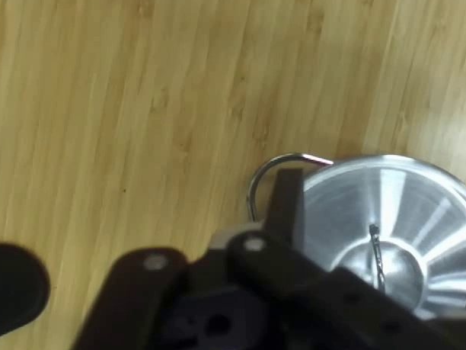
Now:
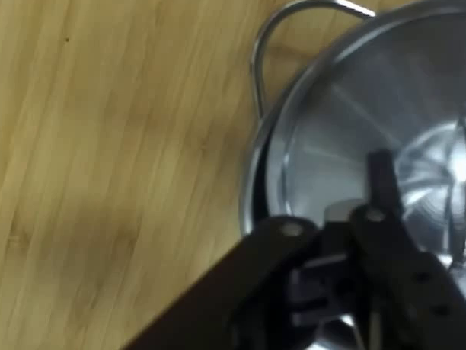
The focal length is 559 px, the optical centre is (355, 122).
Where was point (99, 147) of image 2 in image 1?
hidden
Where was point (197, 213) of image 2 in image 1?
hidden
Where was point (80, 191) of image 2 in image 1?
hidden
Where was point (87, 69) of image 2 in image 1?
[139, 209]
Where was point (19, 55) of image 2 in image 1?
[92, 205]
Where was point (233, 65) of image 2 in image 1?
[240, 194]
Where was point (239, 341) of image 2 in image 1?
on the gripper
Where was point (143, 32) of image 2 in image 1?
[176, 179]
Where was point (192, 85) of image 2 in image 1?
[213, 211]
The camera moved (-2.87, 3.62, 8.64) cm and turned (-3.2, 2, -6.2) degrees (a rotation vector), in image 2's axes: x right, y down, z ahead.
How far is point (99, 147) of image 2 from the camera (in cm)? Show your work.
Same point in image 1: hidden, so can't triangulate
Depth ~ 21.6 cm
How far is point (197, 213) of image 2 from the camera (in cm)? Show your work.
Same point in image 1: hidden, so can't triangulate
Depth ~ 22.6 cm
